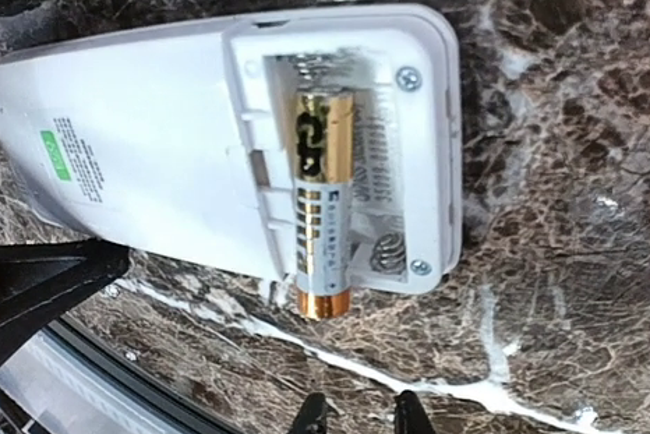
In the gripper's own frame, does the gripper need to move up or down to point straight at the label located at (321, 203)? up
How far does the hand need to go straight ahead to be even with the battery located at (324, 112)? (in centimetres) about 1.1 cm
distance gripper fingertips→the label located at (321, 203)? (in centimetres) about 4.8 cm
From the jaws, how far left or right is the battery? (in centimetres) left by 0.6 cm
